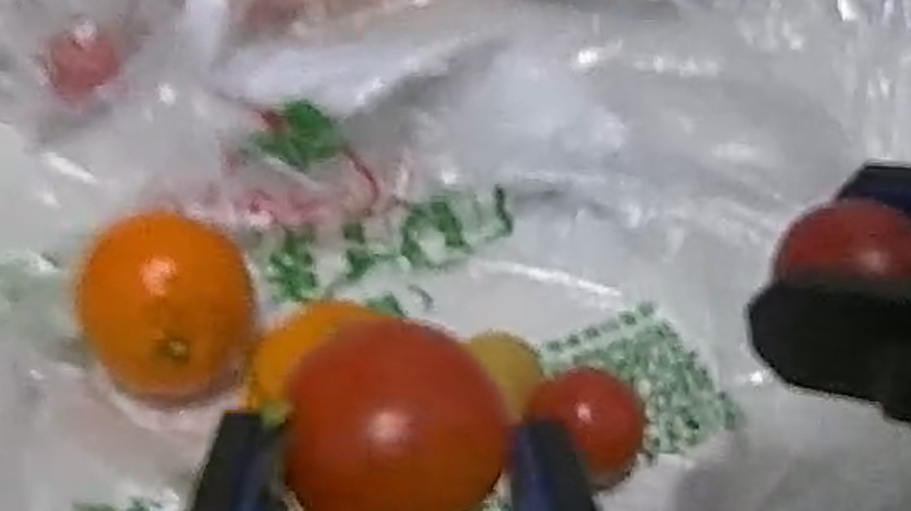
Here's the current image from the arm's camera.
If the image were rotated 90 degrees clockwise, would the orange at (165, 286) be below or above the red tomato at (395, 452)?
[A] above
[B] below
[A]
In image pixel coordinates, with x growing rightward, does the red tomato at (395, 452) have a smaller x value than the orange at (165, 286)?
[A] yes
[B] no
[B]
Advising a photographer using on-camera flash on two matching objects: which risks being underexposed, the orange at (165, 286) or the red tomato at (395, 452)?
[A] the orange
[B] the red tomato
[A]
